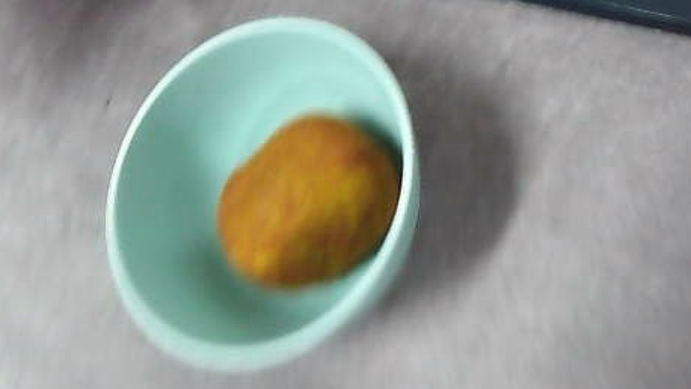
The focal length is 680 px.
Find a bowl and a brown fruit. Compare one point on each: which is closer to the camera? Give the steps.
Bowl: pixel (261, 73), depth ≈ 26.7 cm
Brown fruit: pixel (308, 207), depth ≈ 23.4 cm
Depths: 23.4 < 26.7
Closer: brown fruit
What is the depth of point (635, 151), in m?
0.234
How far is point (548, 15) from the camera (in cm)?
25.7
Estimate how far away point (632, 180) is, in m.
0.233
